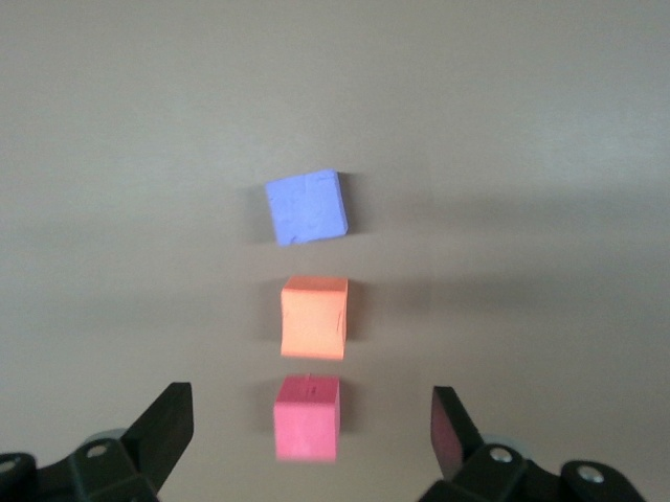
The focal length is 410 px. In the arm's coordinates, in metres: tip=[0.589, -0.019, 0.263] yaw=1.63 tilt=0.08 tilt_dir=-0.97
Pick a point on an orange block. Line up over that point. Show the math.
Orange block: pixel (312, 300)
Where the gripper would land: (343, 293)
Gap right in the image ≈ -0.027 m
Gap up in the image ≈ -0.005 m
Image right, in the arm's axes = (cos(yaw), sin(yaw)) = (cos(1.63), sin(1.63)) = (-0.059, 0.998)
Image up, in the arm's axes = (-sin(yaw), cos(yaw)) = (-0.998, -0.059)
Move = gap right * image right + gap up * image up = -0.027 * (-0.059, 0.998) + (-0.005) * (-0.998, -0.059) = (0.007, -0.027) m
Target = tip + move = (0.589, -0.019) + (0.007, -0.027) = (0.596, -0.046) m
Distance to move = sqrt(0.007^2 + (-0.027)^2) = 0.028 m
Lined up to begin with (within 0.02 m)? 0.028 >= 0.02, so no
